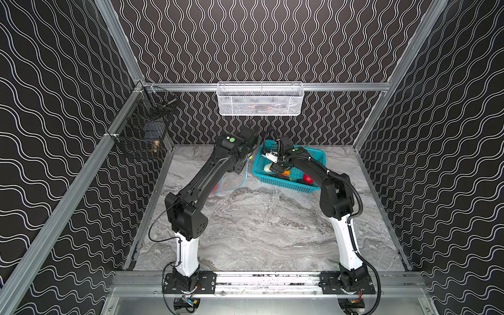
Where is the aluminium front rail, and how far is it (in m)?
(238, 292), 0.752 m
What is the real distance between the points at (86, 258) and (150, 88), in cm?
73.4
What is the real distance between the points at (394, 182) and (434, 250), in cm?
31.6
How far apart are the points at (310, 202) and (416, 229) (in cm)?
42.5
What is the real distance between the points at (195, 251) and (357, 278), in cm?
54.4
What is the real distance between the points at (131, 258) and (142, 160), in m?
0.449
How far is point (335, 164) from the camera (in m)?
1.148
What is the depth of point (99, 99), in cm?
69.9
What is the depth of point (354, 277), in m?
0.651
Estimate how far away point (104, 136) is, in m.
0.709
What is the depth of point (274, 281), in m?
0.774
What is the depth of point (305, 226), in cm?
91.0
